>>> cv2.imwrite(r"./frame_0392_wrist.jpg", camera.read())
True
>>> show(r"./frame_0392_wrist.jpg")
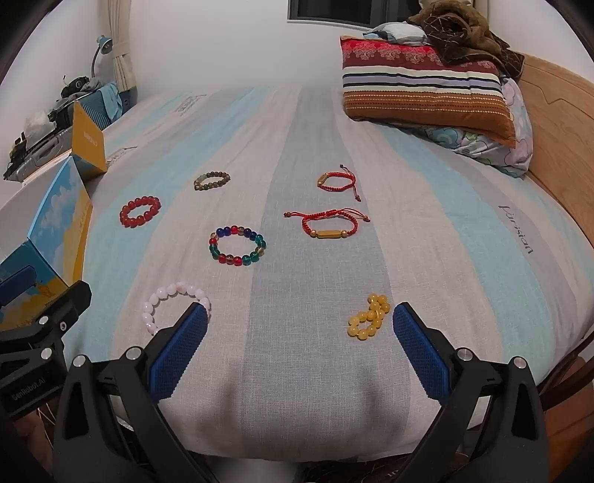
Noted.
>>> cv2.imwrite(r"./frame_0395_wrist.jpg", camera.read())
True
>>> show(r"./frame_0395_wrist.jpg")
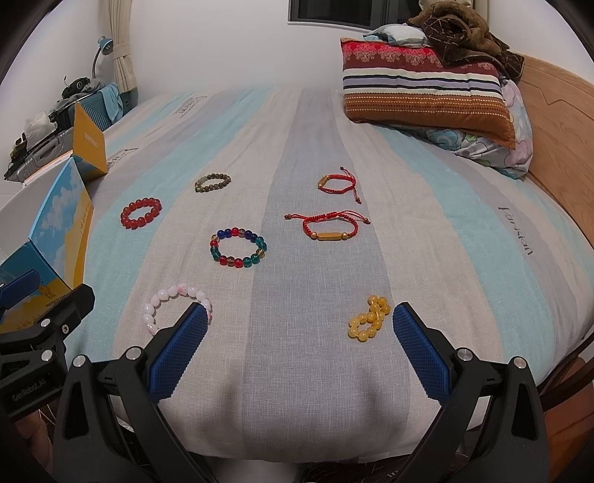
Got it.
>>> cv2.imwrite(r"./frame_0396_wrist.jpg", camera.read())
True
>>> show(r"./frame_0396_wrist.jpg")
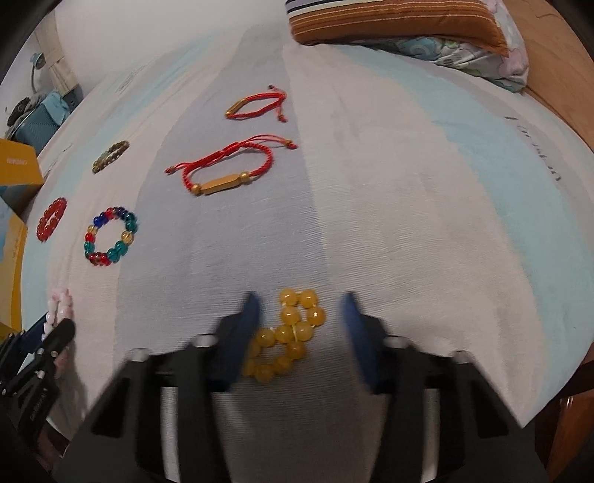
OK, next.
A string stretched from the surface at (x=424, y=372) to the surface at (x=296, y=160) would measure 6 inches.
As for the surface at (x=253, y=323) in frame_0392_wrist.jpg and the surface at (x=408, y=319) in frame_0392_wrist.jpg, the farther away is the surface at (x=253, y=323) in frame_0392_wrist.jpg.
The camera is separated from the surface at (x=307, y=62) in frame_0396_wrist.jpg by 14 inches.
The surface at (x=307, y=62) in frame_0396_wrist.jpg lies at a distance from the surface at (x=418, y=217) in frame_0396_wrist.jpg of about 16 inches.
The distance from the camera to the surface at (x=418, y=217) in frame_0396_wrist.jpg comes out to 5 inches.
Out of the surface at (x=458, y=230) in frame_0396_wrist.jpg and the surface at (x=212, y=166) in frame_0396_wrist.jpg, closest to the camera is the surface at (x=458, y=230) in frame_0396_wrist.jpg.
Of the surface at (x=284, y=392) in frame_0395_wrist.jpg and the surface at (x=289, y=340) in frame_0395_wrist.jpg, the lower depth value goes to the surface at (x=284, y=392) in frame_0395_wrist.jpg.
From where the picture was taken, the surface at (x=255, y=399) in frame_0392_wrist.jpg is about 6 inches away.
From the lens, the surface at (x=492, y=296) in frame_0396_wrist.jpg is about 4 inches away.
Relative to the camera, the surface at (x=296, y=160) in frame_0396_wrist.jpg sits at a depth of 6 inches.
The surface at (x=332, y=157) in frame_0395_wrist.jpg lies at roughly 18 inches from the camera.
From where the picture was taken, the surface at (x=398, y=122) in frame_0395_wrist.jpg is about 27 inches away.
